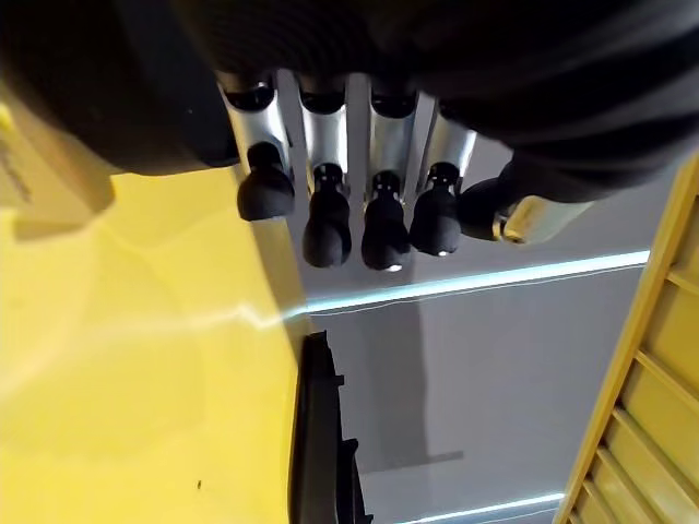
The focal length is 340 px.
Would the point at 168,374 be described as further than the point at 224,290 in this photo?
No

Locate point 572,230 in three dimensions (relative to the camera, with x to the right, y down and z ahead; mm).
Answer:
(566, -132, 897)

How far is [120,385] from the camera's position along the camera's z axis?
0.13 meters

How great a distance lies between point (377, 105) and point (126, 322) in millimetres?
128

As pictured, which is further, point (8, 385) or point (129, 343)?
point (129, 343)

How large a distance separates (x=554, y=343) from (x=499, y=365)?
0.18 meters

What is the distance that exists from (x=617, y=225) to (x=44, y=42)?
3.657ft

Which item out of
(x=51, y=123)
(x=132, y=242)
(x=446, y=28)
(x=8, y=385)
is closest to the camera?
(x=446, y=28)

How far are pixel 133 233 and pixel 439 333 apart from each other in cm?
94.9

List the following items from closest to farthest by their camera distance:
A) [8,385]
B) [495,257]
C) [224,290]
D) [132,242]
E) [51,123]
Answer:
[8,385]
[51,123]
[132,242]
[224,290]
[495,257]

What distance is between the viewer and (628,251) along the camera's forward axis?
3.065 feet

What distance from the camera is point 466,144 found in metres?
0.11

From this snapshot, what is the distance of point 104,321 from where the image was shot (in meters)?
0.13

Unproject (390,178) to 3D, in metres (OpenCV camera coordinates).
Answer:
(0.012, -0.036, 0.121)

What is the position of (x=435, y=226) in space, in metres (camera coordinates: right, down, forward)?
(0.025, -0.018, 0.109)

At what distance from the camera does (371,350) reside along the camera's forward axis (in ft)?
3.42

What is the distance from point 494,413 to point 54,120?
4.384ft

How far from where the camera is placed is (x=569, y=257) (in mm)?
932

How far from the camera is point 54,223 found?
4.39 inches

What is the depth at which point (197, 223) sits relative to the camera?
0.22 meters

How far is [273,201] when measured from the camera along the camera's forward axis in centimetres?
10.9
